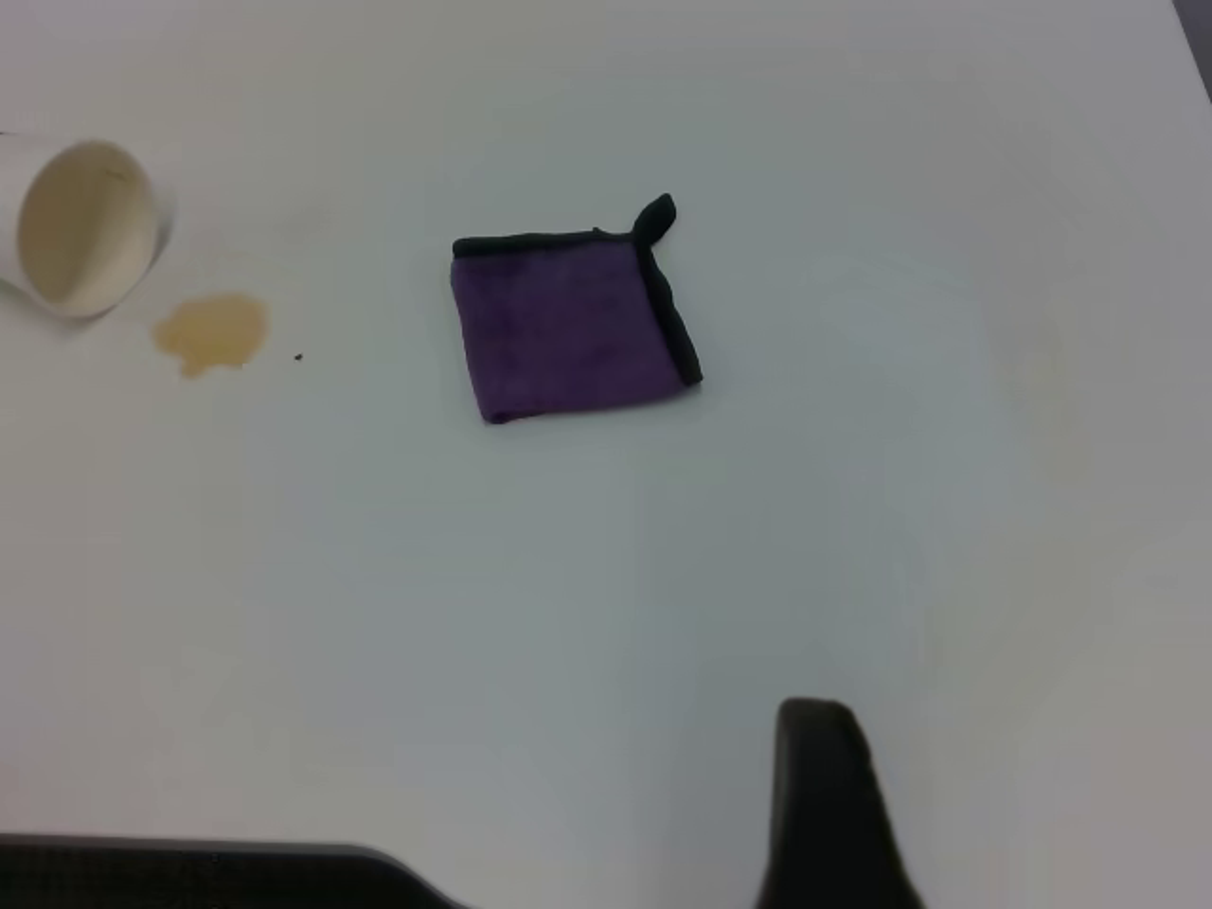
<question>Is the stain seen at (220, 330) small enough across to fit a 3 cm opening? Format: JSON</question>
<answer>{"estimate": false}</answer>
